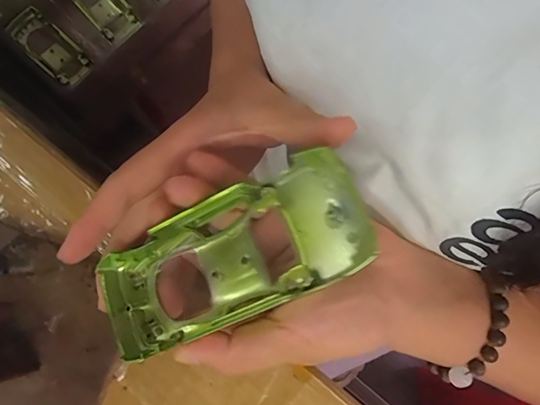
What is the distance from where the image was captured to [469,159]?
0.179 metres

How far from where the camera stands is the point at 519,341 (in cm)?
23.4

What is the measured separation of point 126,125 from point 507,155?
0.548m

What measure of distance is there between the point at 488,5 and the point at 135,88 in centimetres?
50.2

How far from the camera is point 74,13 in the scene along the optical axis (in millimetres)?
552

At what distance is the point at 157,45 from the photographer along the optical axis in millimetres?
549

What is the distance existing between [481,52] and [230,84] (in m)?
0.128

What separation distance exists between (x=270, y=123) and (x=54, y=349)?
16.9cm

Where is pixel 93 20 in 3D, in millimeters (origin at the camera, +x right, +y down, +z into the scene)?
(-245, -254, 561)

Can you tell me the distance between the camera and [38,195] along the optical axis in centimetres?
25.7

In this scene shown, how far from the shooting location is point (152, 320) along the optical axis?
214 mm

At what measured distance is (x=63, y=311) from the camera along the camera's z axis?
233 millimetres

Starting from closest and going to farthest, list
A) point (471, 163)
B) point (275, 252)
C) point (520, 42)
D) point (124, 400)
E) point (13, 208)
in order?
point (520, 42), point (471, 163), point (275, 252), point (124, 400), point (13, 208)

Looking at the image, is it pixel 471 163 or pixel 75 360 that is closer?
pixel 471 163

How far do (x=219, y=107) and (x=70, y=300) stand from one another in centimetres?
13.7

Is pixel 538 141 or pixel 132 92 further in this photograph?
pixel 132 92

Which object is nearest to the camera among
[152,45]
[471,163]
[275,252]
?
[471,163]

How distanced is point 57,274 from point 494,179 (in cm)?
23.0

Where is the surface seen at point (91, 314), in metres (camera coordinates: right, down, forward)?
(-0.100, 0.062, 0.234)

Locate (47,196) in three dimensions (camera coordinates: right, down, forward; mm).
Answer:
(-139, -4, 258)

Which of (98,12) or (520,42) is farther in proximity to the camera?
(98,12)

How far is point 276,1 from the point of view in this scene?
0.213 m

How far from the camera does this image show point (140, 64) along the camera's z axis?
0.547m
